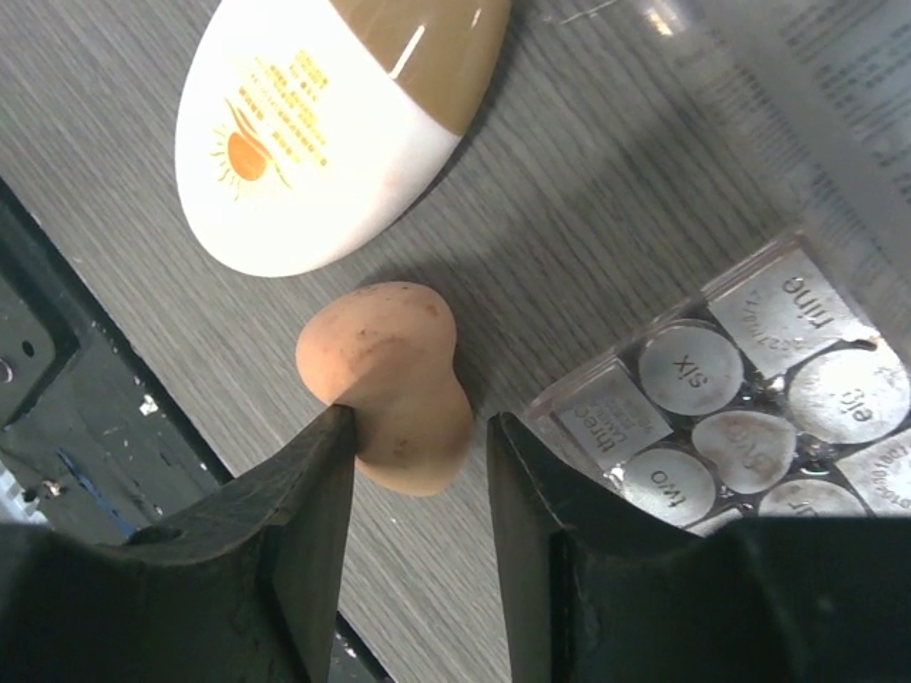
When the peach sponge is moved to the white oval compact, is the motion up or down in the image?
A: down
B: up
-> B
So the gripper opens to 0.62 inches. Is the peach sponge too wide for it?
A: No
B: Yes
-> B
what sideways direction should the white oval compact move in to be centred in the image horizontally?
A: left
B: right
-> B
